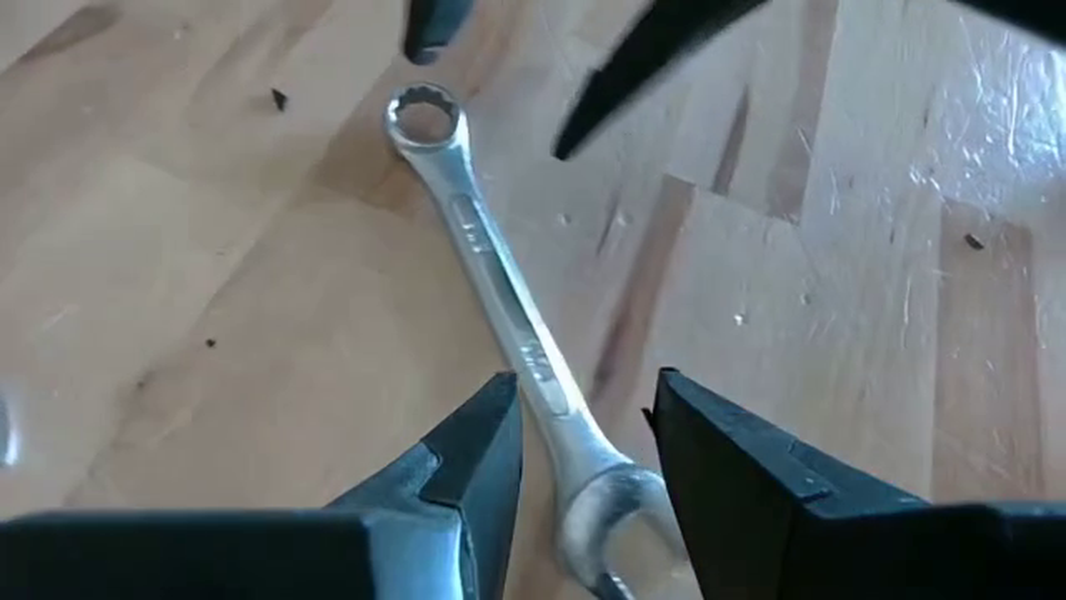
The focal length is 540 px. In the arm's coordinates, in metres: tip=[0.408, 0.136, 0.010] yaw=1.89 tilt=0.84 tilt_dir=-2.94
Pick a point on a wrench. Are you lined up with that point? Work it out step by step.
Wrench: at (608, 490)
Going straight down, the gripper lands at: (577, 417)
Gap right in the image ≈ 0.006 m
Gap up in the image ≈ -0.017 m
Image right, in the arm's axes = (cos(yaw), sin(yaw)) = (cos(1.89), sin(1.89)) = (-0.314, 0.949)
Image up, in the arm's axes = (-sin(yaw), cos(yaw)) = (-0.949, -0.314)
Move = gap right × image right + gap up × image up = 0.006 × (-0.314, 0.949) + (-0.017) × (-0.949, -0.314) = (0.014, 0.011) m
Goal = tip + move = (0.408, 0.136) + (0.014, 0.011) = (0.422, 0.147) m
Distance to move = √(0.014² + 0.011²) = 0.018 m
Lined up (within 0.02 m)? 0.018 < 0.02, so yes
